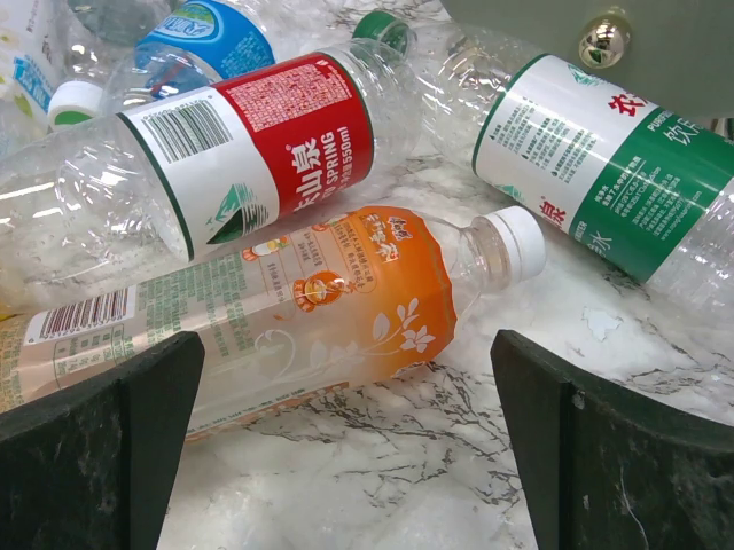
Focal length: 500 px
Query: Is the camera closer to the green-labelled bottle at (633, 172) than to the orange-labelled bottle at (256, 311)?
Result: No.
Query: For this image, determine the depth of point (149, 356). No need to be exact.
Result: About 0.12 metres.
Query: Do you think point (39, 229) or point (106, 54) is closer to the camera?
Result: Point (39, 229).
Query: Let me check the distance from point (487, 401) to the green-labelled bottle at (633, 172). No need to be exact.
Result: About 0.10 metres.
